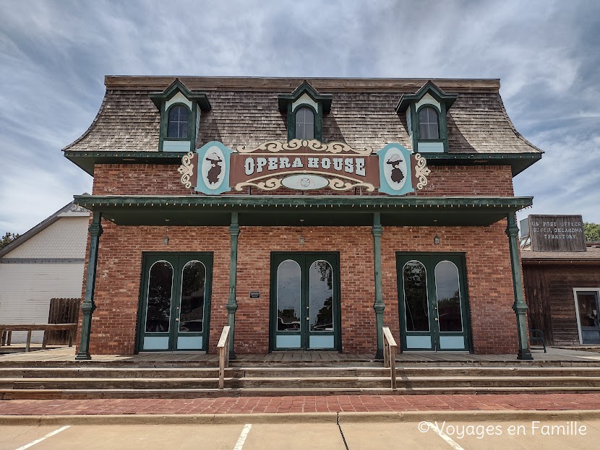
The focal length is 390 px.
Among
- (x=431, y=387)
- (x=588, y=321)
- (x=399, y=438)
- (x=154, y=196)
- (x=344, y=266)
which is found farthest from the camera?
(x=588, y=321)

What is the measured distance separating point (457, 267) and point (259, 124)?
6.84 metres

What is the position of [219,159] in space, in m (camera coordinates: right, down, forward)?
(-2.01, -1.62, 9.83)

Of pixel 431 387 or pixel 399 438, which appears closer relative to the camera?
pixel 399 438

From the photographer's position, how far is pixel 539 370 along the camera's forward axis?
773 cm

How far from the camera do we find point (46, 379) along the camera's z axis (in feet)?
24.4

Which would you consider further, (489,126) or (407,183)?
(489,126)

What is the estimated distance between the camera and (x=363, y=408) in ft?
20.1

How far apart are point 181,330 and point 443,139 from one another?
8.83 metres

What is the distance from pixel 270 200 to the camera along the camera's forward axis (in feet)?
29.2

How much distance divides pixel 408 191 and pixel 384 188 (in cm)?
57

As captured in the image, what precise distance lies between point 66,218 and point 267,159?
12.5 metres

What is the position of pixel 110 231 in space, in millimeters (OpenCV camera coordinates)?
(-5040, 173, 10508)

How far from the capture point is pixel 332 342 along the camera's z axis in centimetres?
1014

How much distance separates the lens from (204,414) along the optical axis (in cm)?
579

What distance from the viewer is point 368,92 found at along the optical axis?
1227 centimetres

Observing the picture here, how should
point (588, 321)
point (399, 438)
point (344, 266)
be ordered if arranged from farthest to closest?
point (588, 321) > point (344, 266) > point (399, 438)

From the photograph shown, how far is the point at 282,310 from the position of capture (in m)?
10.3

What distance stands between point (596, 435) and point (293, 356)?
18.8 ft

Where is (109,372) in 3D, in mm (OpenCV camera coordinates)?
(-3689, 2856, 7633)

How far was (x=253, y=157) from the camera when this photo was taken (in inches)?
388

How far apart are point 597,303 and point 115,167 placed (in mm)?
15396
